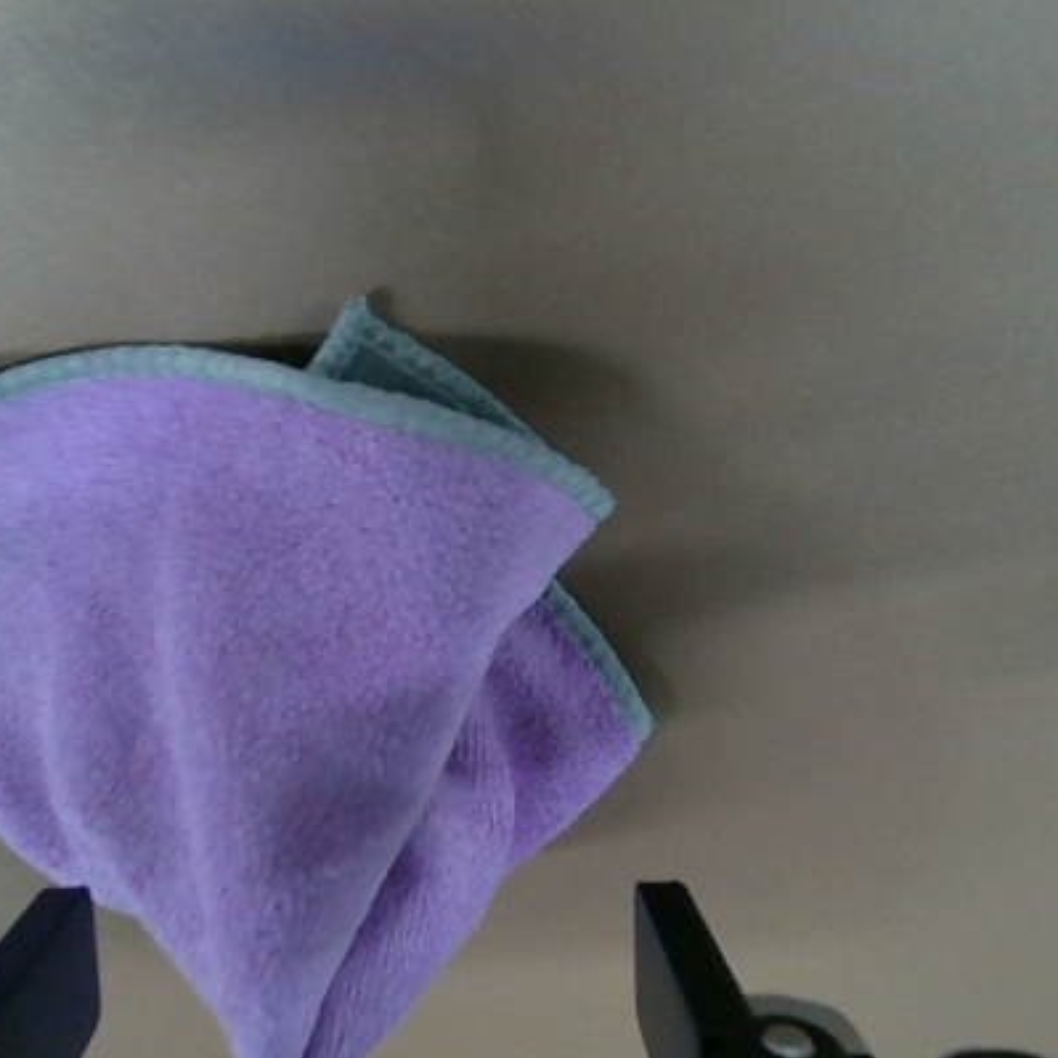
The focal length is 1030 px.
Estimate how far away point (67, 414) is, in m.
0.20
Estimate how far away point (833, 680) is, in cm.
21.0
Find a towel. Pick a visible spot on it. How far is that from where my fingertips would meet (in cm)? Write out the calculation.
Where the fingertips would meet: pixel (368, 905), depth ≈ 16.4 cm
Towel: pixel (274, 685), depth ≈ 18.4 cm
Ahead = object depth − fingertip depth = 18.4 − 16.4 = 2.0 cm
Right of the fingertips ≈ -1.8 cm
Down from the fingertips ≈ -3.2 cm
Straight-line distance = √(ahead² + right² + down²) = √(2.0² + (-1.8)² + (-3.2)²) = 4.2 cm
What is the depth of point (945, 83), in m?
0.15
